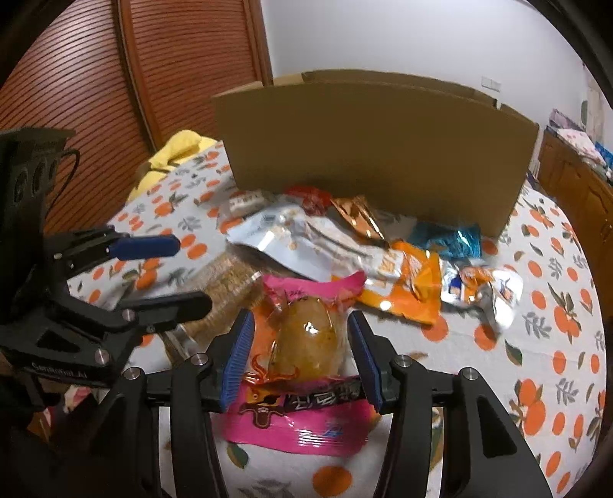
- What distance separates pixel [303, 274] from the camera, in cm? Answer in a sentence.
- Pixel [303, 274] lies at roughly 17.1 cm from the camera.
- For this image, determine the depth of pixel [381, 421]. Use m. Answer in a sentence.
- The distance between the lens and pixel [381, 421] is 0.100 m.
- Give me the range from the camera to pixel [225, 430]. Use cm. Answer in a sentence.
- The z-distance from the camera to pixel [225, 430] is 10.3 cm.
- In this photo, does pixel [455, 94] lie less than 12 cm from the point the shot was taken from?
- No
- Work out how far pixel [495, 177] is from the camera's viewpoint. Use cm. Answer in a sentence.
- From the lens, pixel [495, 177] is about 13.7 cm away.
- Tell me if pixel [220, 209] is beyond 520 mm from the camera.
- No
